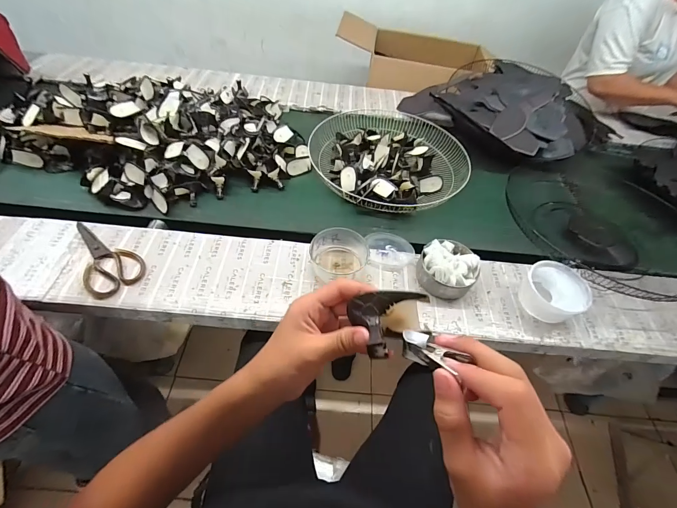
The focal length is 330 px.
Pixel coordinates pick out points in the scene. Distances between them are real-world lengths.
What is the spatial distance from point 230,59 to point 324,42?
0.613m

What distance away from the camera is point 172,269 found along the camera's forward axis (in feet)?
2.193

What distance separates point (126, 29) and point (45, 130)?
1.494 metres

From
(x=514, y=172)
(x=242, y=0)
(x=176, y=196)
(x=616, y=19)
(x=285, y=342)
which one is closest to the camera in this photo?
(x=285, y=342)

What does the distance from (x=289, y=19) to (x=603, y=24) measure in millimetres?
1516

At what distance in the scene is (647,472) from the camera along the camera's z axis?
4.499 ft

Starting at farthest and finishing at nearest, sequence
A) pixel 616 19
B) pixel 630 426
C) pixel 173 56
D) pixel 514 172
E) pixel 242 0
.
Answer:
pixel 173 56 → pixel 242 0 → pixel 630 426 → pixel 616 19 → pixel 514 172

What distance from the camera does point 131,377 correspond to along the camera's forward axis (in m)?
1.251

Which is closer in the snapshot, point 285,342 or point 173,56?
point 285,342

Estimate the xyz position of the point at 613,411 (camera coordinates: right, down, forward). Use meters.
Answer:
(1.241, 0.712, 1.480)

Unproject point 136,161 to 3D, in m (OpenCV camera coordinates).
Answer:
(-0.482, -0.221, 0.781)

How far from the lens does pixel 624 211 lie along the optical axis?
38.68 inches

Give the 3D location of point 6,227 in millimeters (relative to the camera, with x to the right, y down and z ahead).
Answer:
(-721, -58, 712)

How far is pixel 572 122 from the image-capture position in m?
0.990

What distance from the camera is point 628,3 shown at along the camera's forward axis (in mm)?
1128

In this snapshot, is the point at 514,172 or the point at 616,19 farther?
the point at 616,19

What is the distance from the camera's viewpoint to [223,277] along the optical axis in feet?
2.178

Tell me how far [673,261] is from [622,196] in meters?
0.308

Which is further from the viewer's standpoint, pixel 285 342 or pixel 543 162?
pixel 543 162

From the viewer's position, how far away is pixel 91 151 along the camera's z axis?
0.814 meters

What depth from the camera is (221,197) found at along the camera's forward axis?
0.833 m

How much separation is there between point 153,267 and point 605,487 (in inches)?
69.40

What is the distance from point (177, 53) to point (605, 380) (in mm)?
2699
